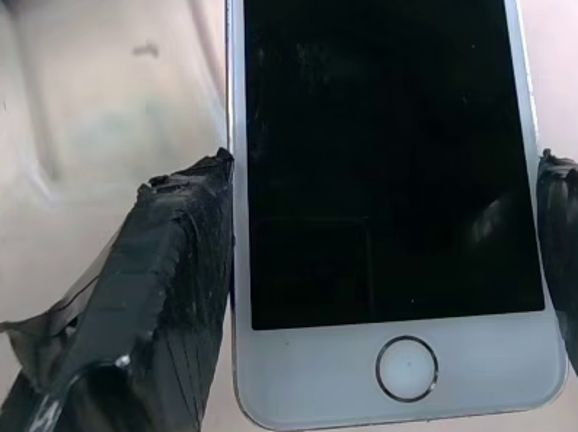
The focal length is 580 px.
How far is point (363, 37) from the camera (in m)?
0.104
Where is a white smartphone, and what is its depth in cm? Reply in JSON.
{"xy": [392, 297], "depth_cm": 9.2}
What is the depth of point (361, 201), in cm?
9.5
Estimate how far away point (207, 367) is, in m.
0.076
